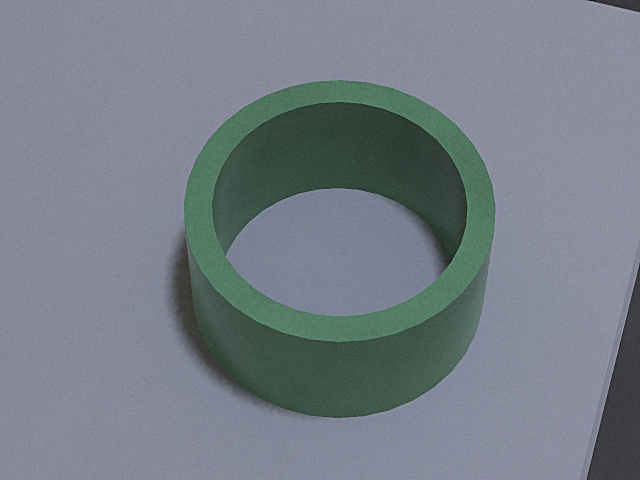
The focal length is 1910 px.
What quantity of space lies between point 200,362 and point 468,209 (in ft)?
0.321

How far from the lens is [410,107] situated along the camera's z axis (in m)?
0.586

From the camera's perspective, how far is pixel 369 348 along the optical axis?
548mm

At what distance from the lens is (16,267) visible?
0.612 m

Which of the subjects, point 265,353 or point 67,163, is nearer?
point 265,353

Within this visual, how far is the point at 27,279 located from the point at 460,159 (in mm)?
145

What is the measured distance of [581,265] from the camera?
2.009ft

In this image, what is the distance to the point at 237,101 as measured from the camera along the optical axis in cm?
64.7

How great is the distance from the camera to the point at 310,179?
24.47 inches

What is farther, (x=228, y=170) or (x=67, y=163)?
(x=67, y=163)

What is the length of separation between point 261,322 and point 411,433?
0.219ft

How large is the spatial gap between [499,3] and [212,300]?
176 mm

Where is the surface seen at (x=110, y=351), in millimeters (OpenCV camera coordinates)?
(-65, 35, 595)

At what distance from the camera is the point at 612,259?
0.614 m

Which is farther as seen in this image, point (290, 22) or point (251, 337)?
point (290, 22)

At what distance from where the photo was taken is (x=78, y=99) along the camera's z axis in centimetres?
64.7

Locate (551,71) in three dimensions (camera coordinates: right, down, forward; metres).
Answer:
(0.079, -0.058, 0.654)

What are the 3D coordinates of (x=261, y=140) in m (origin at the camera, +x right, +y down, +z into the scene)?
(-0.018, -0.031, 0.590)

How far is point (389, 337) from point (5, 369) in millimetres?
127

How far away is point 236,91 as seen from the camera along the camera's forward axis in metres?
0.649

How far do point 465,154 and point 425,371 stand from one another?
0.067 metres
